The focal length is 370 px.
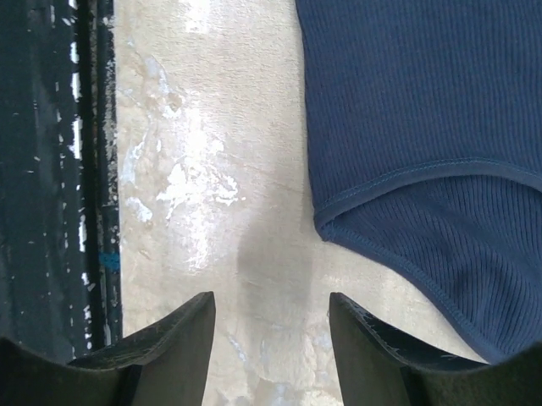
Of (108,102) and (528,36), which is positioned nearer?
(528,36)

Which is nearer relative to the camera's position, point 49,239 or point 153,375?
point 153,375

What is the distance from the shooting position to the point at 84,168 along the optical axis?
0.565 feet

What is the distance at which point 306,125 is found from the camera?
0.159m

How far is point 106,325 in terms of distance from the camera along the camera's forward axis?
0.634 ft

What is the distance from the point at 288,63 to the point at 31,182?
0.132m

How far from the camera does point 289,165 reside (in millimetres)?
164

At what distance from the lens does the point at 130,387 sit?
56 mm

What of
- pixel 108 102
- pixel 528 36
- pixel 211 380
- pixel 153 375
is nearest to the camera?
pixel 153 375

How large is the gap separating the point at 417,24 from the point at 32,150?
17.6 cm

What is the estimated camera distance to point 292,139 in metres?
0.161

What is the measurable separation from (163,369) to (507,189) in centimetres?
14.9

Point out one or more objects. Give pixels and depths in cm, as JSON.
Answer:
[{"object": "underwear", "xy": [470, 127], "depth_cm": 14.8}]

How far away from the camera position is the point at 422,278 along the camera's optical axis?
0.165m

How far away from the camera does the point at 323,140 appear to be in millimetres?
156

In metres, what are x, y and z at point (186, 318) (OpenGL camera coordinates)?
(-0.024, -0.033, -0.104)

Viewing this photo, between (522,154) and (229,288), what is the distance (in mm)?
142

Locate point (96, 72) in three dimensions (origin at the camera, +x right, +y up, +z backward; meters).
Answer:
(-0.076, 0.057, -0.162)
